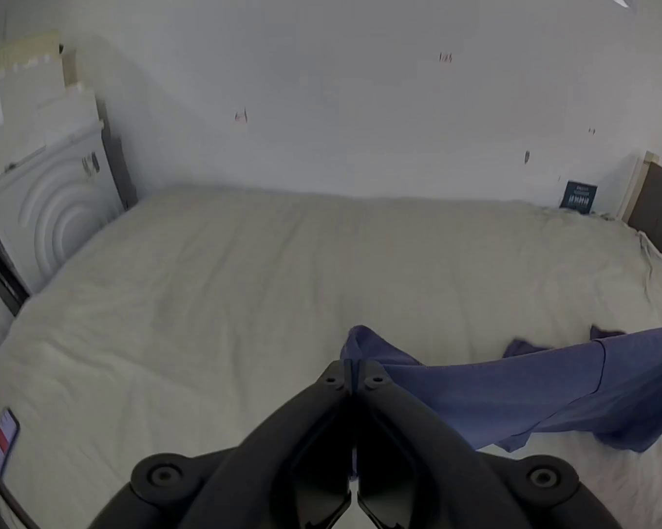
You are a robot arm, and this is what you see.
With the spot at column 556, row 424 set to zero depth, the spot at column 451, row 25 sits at 11 inches.
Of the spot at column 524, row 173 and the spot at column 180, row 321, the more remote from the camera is the spot at column 524, row 173.
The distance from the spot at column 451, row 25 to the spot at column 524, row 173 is 22 inches.
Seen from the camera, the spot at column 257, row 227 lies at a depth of 29 inches.
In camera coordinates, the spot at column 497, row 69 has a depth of 23 inches.
